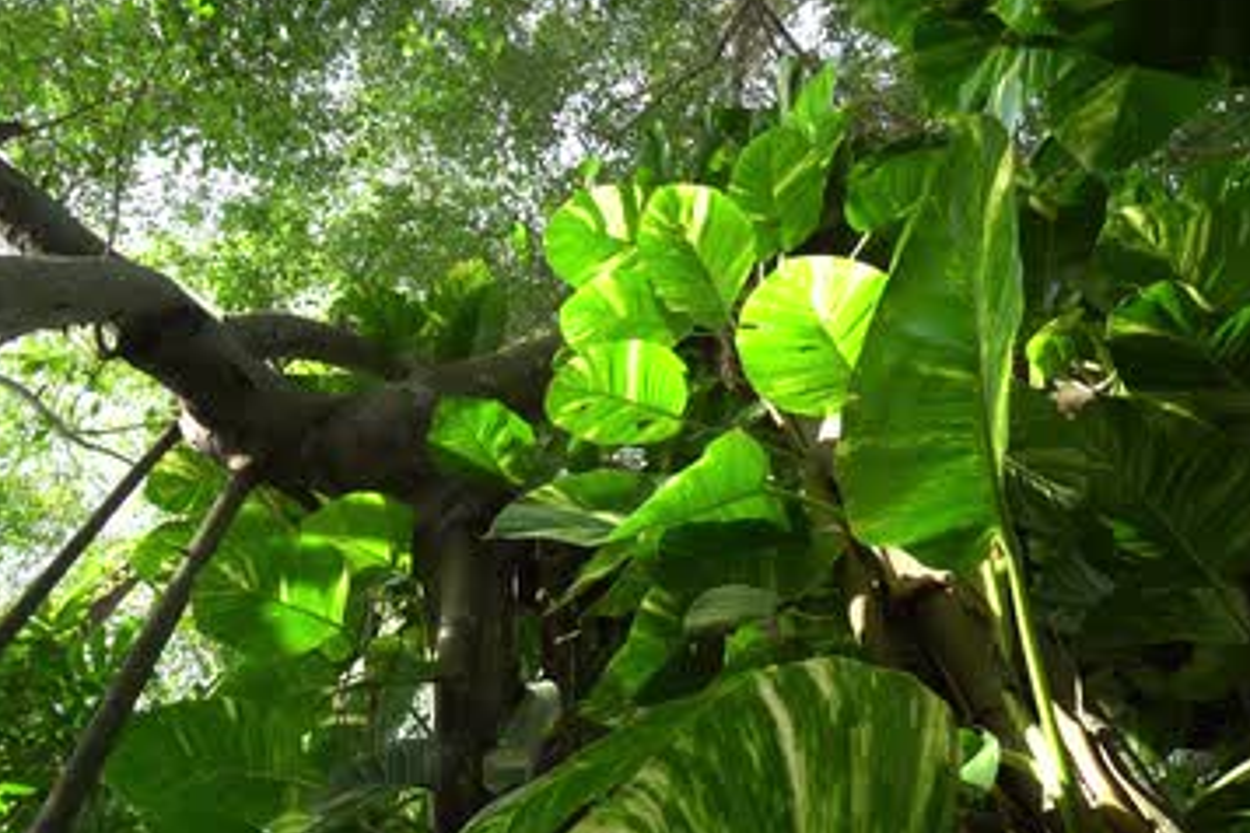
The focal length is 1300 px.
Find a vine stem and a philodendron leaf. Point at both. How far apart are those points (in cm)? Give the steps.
Vine stem: at (1034, 670), depth: about 147.2 cm
Philodendron leaf: at (940, 369), depth: about 139.9 cm
Gap across the image: about 36.0 cm
Depth gap = 147.2 - 139.9 = 7.3 cm
Straight-line distance = sqrt(gap across the image^2 + depth gap^2) = sqrt(36.0^2 + 7.3^2) = 36.7 cm
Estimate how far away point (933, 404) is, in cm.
142.7
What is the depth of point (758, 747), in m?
1.189
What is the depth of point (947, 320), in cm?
138.1
